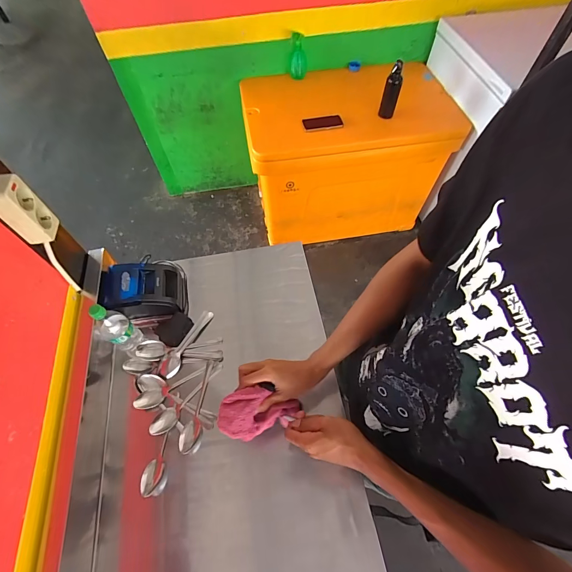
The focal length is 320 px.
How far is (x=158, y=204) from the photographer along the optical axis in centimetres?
218.3

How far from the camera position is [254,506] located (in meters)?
0.559

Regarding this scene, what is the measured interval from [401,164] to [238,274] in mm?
1056

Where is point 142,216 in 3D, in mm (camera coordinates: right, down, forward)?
(-950, -461, 2114)

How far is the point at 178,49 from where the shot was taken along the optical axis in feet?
4.911

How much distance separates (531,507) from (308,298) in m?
0.697

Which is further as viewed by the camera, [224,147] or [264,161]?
[224,147]

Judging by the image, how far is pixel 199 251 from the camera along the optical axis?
197.2 cm

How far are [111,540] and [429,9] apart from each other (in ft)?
7.433

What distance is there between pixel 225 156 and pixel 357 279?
111.3cm

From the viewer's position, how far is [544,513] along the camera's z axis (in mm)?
228

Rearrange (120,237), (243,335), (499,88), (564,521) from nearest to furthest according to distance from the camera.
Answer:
1. (564,521)
2. (243,335)
3. (499,88)
4. (120,237)

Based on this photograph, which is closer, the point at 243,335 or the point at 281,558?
the point at 281,558

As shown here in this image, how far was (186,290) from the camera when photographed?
796 mm

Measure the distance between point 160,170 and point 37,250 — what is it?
5.376 feet

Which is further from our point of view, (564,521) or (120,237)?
(120,237)

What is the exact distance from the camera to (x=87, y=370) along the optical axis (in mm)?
699

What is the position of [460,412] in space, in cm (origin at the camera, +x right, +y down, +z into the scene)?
(16.7, 12.1, 30.5)

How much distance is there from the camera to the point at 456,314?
287 mm

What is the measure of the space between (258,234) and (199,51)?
3.168 ft

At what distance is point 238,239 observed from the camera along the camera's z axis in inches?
78.69

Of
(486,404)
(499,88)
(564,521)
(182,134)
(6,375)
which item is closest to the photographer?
(564,521)

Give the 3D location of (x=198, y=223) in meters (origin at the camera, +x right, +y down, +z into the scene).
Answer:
(-0.583, -0.416, 2.120)
